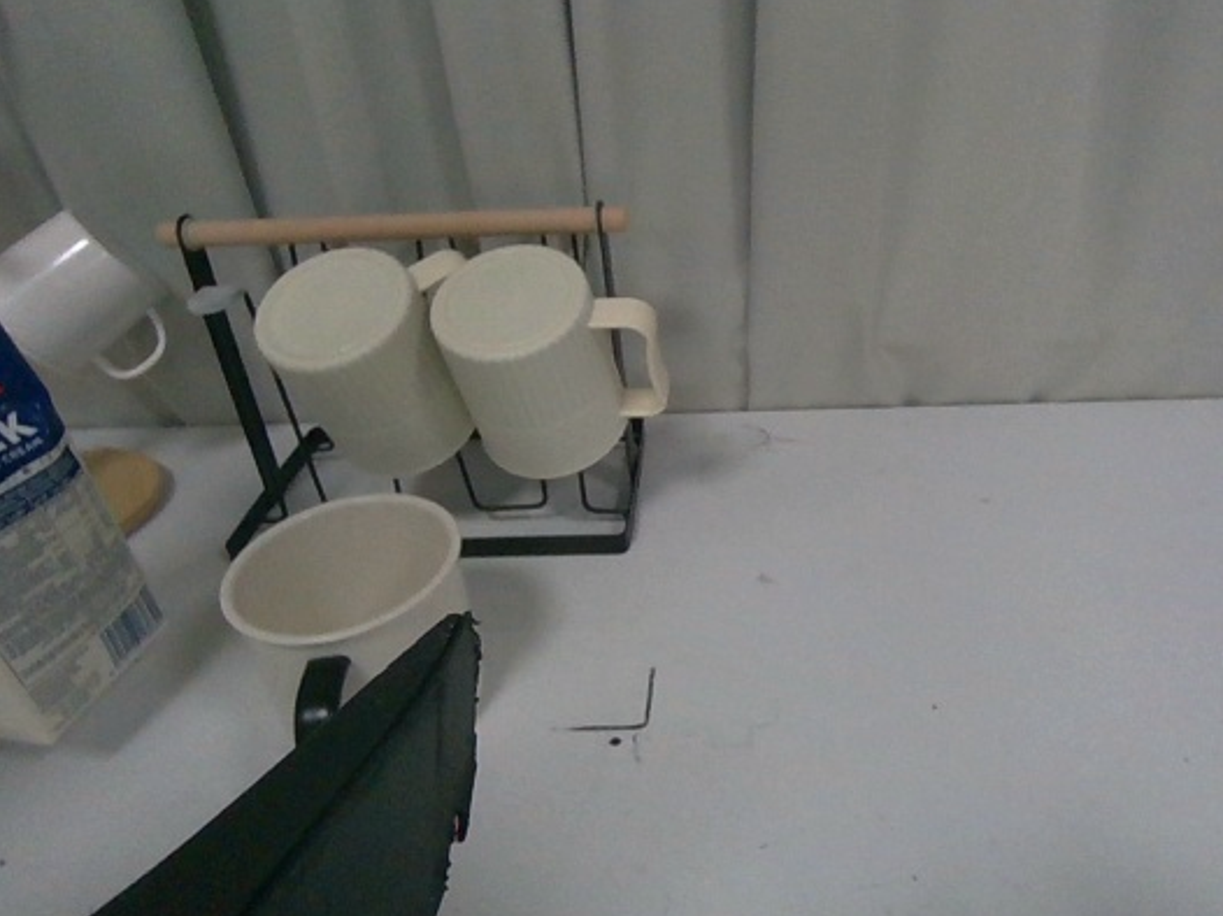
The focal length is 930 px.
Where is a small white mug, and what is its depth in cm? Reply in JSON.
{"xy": [340, 324], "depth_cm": 42.1}
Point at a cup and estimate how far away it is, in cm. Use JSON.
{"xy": [521, 328], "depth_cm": 41.8}
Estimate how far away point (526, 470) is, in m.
0.47
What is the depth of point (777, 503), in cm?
54.9
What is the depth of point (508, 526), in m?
0.53
